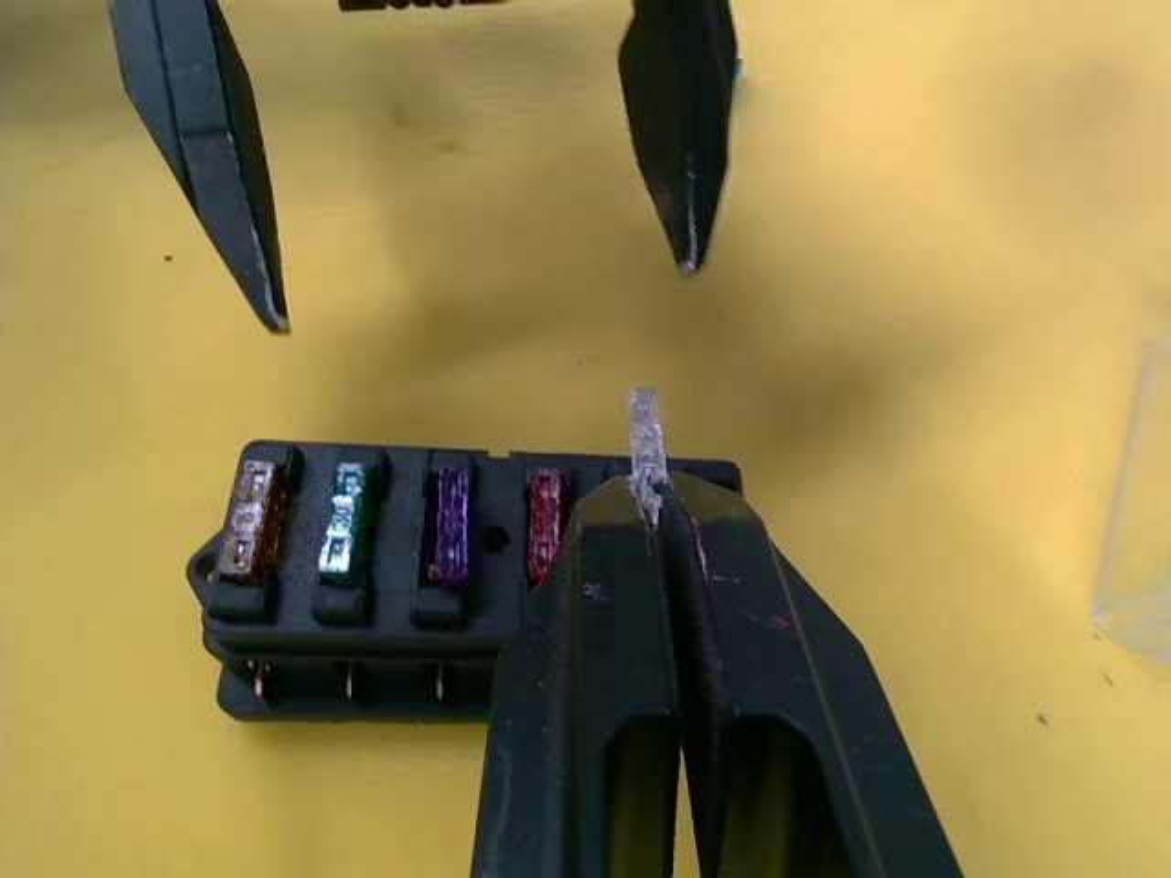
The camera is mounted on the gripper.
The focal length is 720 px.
Measure the green fuse near (352, 520) for me, longest side.
Answer: 0.8in
For this image, determine the depth of the green fuse near (352, 520).
Answer: 4.7in
